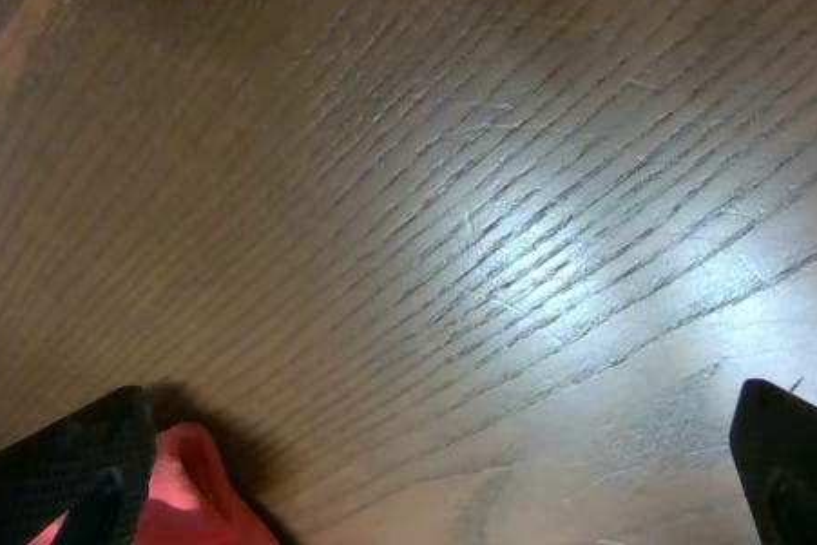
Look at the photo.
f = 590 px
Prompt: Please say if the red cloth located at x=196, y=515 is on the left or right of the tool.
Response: left

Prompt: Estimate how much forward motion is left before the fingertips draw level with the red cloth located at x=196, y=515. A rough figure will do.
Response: 8 cm

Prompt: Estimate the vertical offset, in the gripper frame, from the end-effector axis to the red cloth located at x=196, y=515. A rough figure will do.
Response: 12 cm down

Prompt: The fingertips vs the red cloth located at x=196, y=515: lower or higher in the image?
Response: higher

